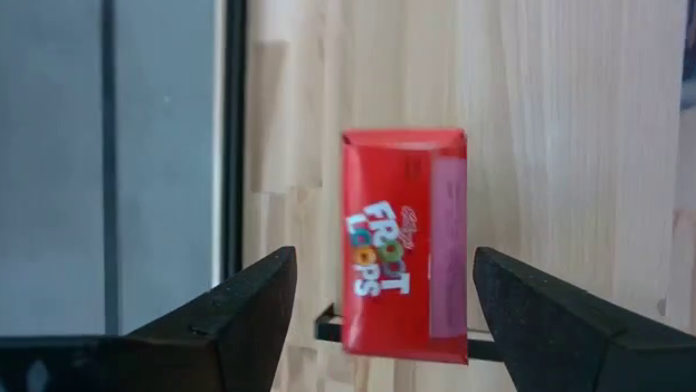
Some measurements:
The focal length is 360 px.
Input: Depth to the red cereal box @ (x=406, y=242), please.
Output: 0.11 meters
Input: Distance of the spot at (x=136, y=164) from the lens?
Output: 1.44 meters
Input: Estimate the distance that separates the red cereal box @ (x=406, y=242) and the spot at (x=253, y=40).
Output: 0.38 meters
Input: between the spot at (x=417, y=231) and the spot at (x=7, y=263) which is further from camera
Output: The spot at (x=7, y=263)
Input: I'd like the distance from the camera to the spot at (x=20, y=183).
Output: 1.61 meters
Input: Depth estimate for the spot at (x=39, y=294), please.
Output: 1.61 meters
Input: What's the distance to the spot at (x=253, y=40) from the camera position?
Output: 0.42 meters
